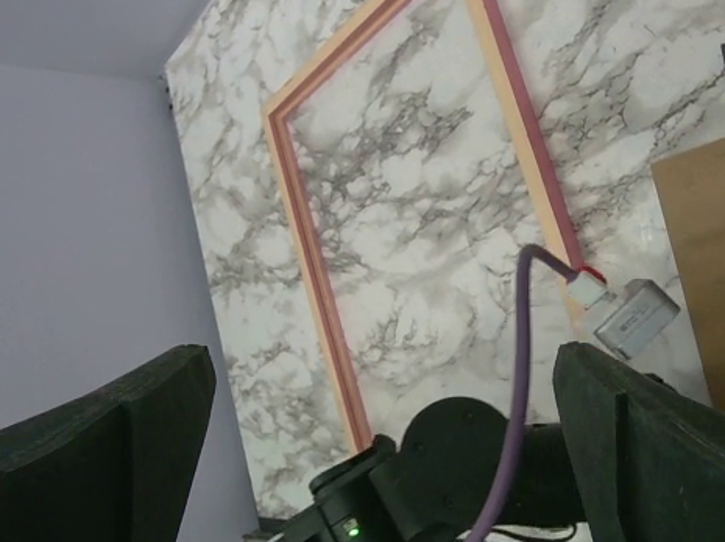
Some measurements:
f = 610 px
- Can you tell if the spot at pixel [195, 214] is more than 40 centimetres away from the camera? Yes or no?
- Yes.
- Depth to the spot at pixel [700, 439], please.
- Around 8.1 centimetres.
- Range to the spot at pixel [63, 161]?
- Around 92.1 centimetres.
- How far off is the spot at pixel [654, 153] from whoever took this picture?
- Around 40.5 centimetres.
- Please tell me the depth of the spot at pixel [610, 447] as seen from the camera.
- Around 10.8 centimetres.
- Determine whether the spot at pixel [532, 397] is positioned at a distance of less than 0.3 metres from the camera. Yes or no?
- No.
